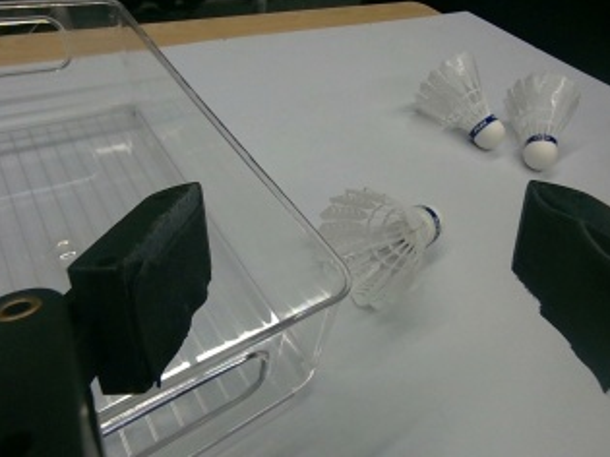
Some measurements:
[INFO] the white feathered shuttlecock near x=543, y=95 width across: 51 mm
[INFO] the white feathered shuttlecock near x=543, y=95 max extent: 72 mm
